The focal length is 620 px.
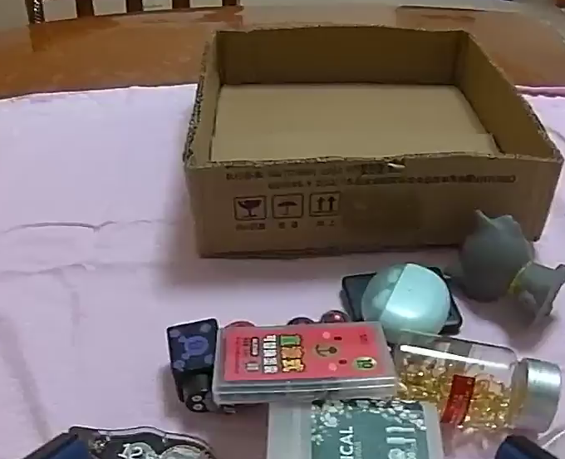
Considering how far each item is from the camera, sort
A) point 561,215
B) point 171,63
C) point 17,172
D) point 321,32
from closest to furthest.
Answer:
point 561,215, point 17,172, point 321,32, point 171,63

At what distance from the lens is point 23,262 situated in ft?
1.388

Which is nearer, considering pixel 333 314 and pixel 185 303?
pixel 333 314

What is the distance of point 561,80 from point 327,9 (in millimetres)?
325

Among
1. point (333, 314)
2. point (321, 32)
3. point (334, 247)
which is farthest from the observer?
point (321, 32)

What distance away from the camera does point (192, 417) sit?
1.077ft

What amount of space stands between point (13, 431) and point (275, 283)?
0.191 meters

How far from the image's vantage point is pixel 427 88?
1.978 feet

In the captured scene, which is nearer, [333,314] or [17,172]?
[333,314]

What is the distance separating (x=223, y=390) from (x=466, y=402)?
123mm

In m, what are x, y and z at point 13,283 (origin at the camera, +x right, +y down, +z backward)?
(-0.189, 0.035, -0.406)

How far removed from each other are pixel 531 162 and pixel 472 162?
1.65 inches

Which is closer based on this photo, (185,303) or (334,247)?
(185,303)

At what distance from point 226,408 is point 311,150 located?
253 mm

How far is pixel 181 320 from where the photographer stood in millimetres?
383

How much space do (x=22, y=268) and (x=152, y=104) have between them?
24.2 cm

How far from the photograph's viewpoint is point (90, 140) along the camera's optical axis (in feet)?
1.800

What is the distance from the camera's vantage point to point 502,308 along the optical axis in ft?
1.281

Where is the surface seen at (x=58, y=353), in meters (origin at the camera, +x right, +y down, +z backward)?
(-0.138, 0.074, -0.359)

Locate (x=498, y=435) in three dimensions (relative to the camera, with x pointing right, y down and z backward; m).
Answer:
(0.121, 0.113, -0.317)

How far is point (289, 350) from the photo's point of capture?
0.308m

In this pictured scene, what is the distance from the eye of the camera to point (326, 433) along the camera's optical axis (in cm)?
27.3

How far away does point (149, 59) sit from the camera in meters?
0.683
